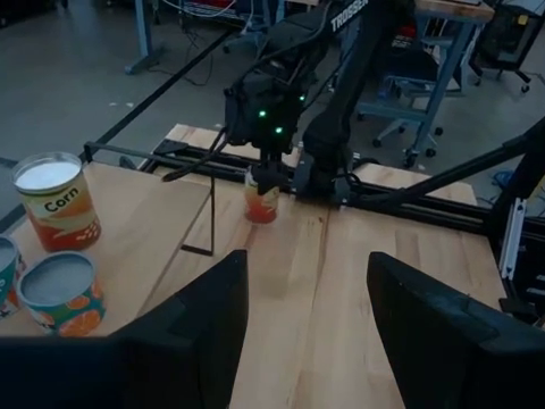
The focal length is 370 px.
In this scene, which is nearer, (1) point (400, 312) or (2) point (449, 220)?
(1) point (400, 312)

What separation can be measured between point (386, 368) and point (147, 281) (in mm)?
355

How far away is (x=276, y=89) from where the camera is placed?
1.661ft

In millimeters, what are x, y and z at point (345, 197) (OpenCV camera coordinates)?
(156, -16, 777)

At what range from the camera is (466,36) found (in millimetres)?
2059

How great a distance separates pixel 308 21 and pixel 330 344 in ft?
1.54

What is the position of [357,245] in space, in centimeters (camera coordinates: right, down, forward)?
(16.4, 8.0, 70.6)

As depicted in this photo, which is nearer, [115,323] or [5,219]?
[115,323]

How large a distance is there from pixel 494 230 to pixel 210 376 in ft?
2.70

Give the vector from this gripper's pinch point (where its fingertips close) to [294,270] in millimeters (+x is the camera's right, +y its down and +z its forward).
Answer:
(26, 96, 534)

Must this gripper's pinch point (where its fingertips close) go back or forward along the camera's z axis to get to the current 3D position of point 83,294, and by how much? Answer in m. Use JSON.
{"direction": "forward", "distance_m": 0.227}

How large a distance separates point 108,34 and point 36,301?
4452mm

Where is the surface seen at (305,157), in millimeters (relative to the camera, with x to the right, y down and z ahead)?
(80, -111, 868)

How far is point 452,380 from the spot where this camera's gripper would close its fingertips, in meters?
0.05

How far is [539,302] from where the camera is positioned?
811 mm

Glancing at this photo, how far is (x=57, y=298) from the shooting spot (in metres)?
0.33

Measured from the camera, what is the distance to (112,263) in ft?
1.42

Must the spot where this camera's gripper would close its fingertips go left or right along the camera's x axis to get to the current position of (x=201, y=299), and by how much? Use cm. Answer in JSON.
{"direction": "left", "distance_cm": 2.7}

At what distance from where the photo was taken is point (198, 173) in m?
0.83

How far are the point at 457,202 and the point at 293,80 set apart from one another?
51.8 cm

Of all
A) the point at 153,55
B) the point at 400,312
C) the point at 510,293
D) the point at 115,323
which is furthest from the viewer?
the point at 153,55

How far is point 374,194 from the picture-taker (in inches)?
31.39

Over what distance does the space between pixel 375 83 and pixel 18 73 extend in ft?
9.52

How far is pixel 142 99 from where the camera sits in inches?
117.35

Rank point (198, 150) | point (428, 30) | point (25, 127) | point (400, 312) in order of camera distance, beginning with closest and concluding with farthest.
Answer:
point (400, 312) → point (198, 150) → point (428, 30) → point (25, 127)

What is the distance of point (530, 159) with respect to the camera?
2.085 ft

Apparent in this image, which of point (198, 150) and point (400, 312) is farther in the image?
point (198, 150)
